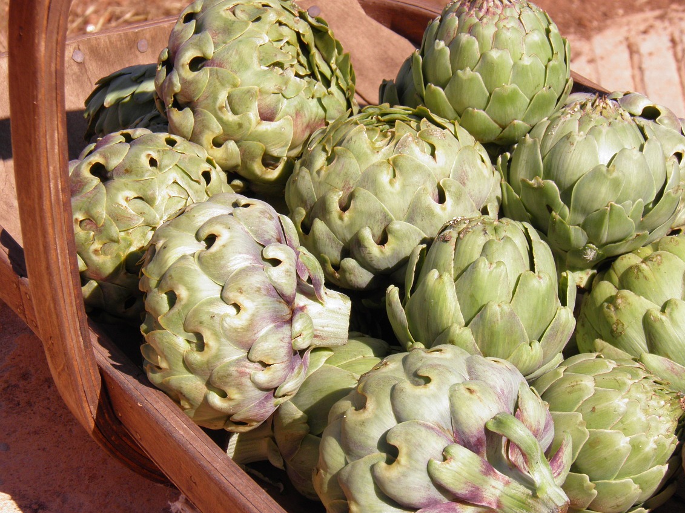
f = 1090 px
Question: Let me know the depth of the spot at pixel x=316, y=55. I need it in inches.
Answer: 23.1

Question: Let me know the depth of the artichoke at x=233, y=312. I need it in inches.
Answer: 17.6

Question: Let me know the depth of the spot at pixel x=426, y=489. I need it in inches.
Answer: 16.0

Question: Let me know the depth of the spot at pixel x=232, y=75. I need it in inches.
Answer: 21.6

